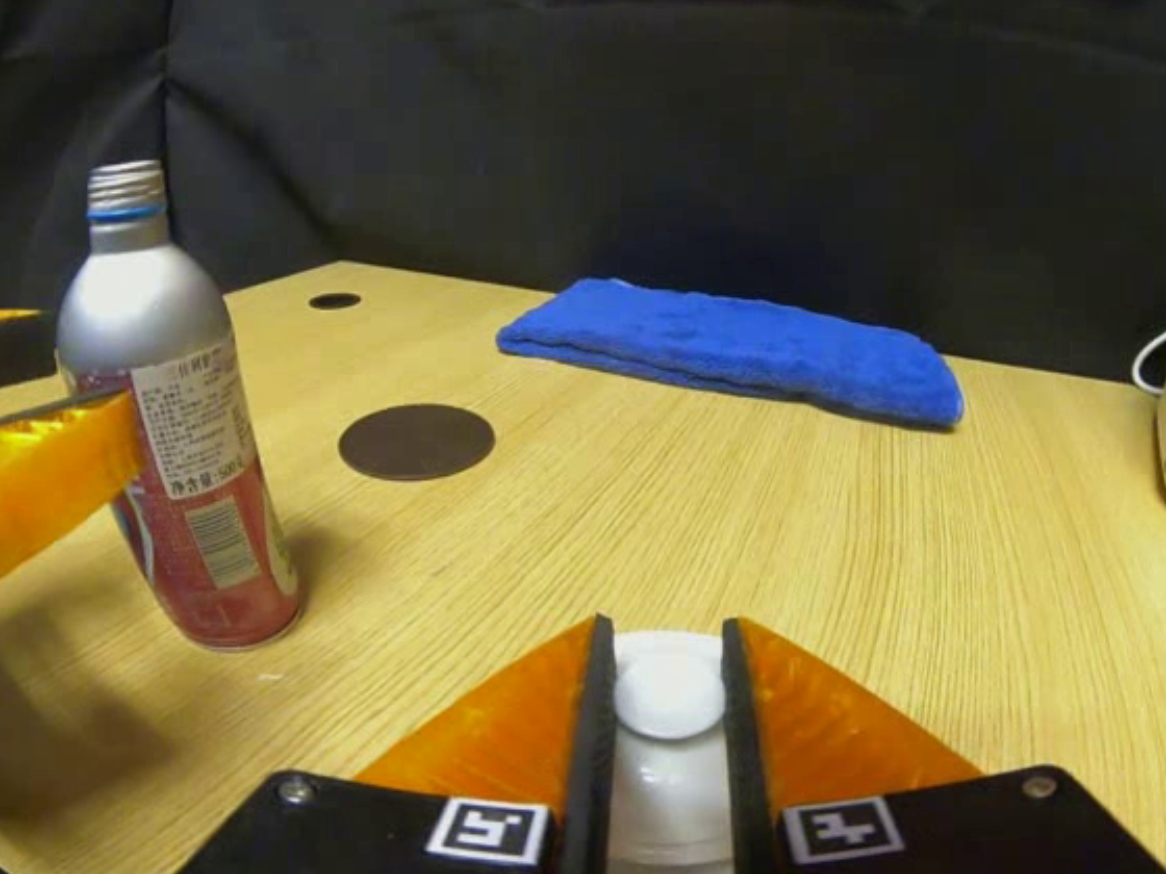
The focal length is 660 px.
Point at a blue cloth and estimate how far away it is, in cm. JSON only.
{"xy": [750, 348], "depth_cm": 53.7}
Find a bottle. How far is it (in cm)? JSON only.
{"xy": [148, 338], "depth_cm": 16.3}
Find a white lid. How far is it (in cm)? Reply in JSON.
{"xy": [667, 800], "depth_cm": 9.6}
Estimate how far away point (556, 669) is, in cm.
12.2
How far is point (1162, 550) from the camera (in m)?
0.287
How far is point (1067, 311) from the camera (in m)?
0.516
